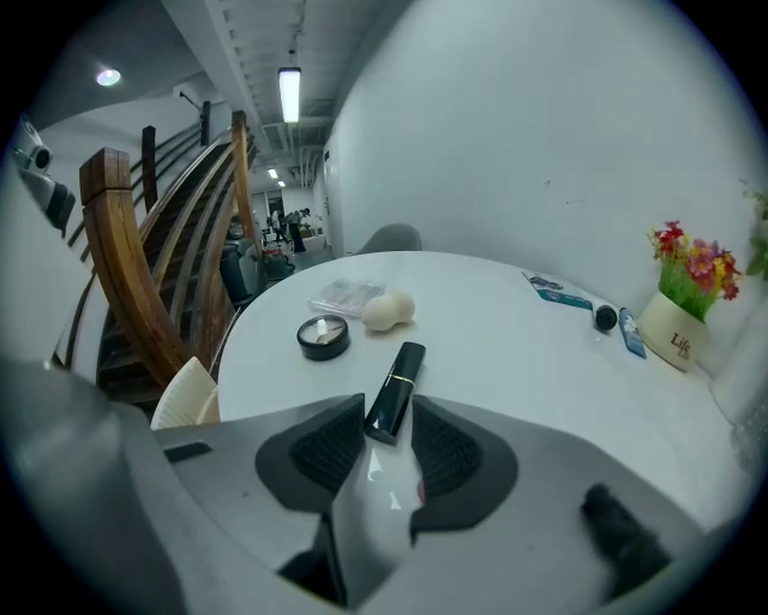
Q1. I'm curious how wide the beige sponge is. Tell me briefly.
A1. The width of the beige sponge is 34 millimeters.

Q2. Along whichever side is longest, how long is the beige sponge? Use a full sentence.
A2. The actual length of the beige sponge is close to 56 millimeters.

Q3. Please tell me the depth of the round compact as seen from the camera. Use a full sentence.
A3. Along the camera's viewing axis, the round compact is 158 millimeters out.

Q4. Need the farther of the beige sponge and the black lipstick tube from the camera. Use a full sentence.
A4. Of the beige sponge and the black lipstick tube, the more distant from the viewpoint is the beige sponge.

